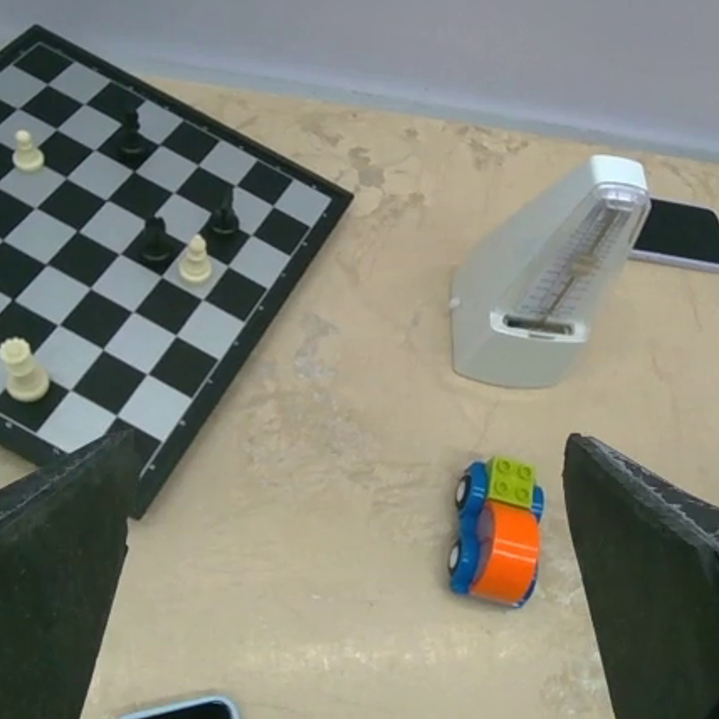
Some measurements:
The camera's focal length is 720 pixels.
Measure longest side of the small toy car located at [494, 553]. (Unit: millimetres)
97 mm
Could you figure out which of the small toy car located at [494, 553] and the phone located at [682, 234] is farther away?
the phone
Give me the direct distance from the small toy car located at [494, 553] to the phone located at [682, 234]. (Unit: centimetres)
41.4 cm
